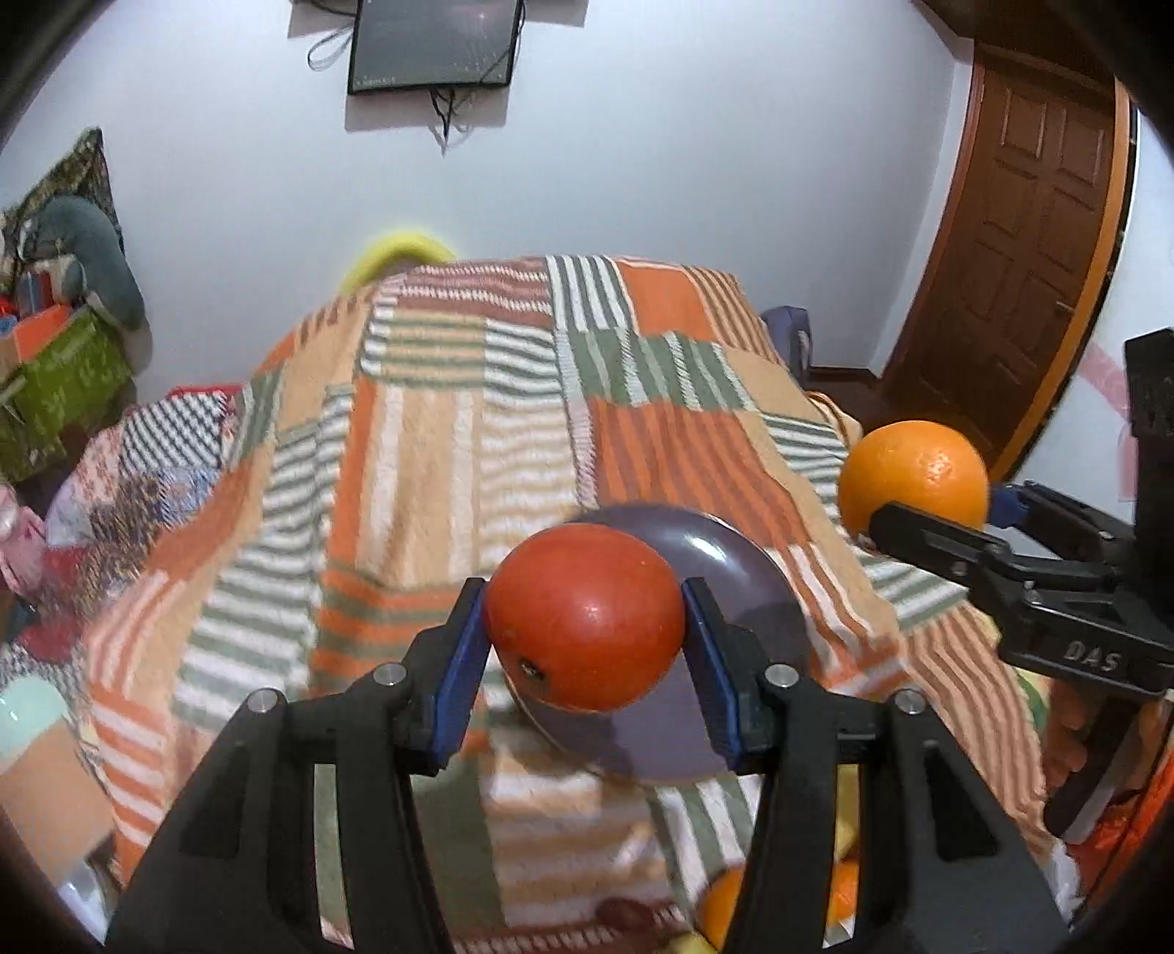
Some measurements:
<question>Scanning the image like a line of Arabic text, which would you come to first, the red tomato located at [585, 607] or the orange located at [923, 465]?</question>
<answer>the orange</answer>
<question>From the camera's view, does putting your hand on the left side of the orange located at [923, 465] and pushing move the orange located at [923, 465] toward the red tomato located at [585, 607]?</question>
<answer>no</answer>
